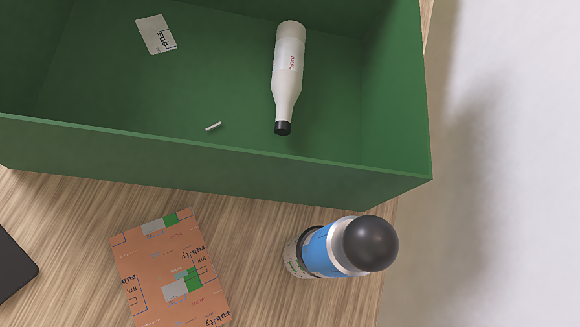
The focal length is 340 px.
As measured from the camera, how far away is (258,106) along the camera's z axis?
0.66m

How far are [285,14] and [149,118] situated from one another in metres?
0.35

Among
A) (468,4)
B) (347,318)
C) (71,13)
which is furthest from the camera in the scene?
(468,4)

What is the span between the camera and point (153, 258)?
515 mm

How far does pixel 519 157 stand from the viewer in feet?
1.82

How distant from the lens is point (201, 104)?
634mm

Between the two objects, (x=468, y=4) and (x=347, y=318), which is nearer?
(x=347, y=318)

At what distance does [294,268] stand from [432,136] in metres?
0.56

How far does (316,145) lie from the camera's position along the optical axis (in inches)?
25.78

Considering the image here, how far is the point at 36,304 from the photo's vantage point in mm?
483

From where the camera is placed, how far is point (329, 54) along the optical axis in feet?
2.41

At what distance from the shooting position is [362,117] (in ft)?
2.27

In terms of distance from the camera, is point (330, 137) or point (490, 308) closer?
point (490, 308)

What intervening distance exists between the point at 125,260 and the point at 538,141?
0.67 metres

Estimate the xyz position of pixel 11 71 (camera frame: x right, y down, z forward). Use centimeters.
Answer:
(-41.6, -13.7, 50.1)

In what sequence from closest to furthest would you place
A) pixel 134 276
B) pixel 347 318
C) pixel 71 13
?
pixel 134 276
pixel 347 318
pixel 71 13

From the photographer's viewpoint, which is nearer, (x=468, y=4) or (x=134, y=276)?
(x=134, y=276)

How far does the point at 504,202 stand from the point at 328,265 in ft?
1.18

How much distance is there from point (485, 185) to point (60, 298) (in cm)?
72.1

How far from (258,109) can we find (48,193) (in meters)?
0.38

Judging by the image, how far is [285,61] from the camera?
2.077 ft

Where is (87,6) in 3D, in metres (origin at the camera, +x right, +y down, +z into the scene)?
(-0.394, -0.303, 0.651)

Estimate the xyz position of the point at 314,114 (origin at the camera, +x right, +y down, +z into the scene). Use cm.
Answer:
(5.0, -9.9, 67.7)
